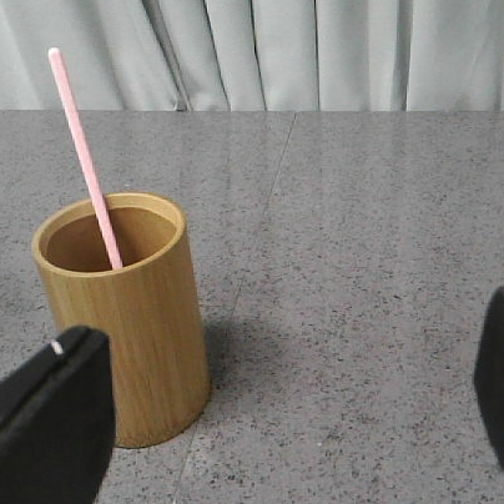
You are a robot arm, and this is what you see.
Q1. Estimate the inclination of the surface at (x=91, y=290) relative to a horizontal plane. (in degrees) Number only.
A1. 89

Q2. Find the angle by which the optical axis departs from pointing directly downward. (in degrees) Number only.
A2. 55

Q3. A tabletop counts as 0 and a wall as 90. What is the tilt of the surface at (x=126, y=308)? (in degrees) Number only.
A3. 89

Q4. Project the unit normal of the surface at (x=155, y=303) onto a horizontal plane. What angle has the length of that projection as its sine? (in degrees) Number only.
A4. 89

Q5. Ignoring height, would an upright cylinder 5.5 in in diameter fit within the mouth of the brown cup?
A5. no

